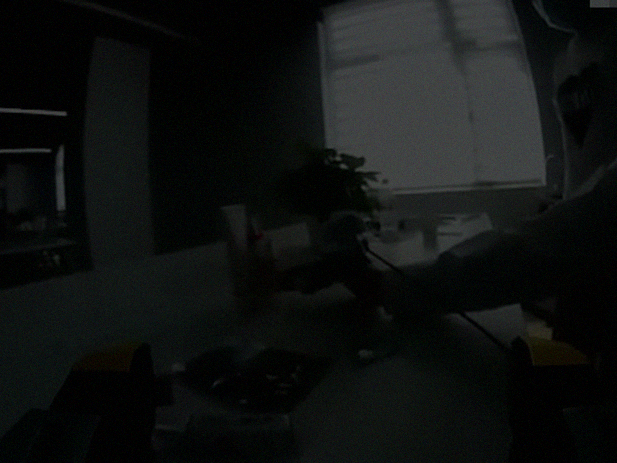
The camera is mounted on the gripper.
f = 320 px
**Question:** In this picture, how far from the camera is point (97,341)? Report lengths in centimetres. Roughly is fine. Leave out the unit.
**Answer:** 41

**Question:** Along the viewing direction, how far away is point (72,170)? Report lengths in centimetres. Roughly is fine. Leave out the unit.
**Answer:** 236

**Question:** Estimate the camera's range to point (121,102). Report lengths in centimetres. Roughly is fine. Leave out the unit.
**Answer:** 248

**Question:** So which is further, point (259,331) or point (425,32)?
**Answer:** point (425,32)

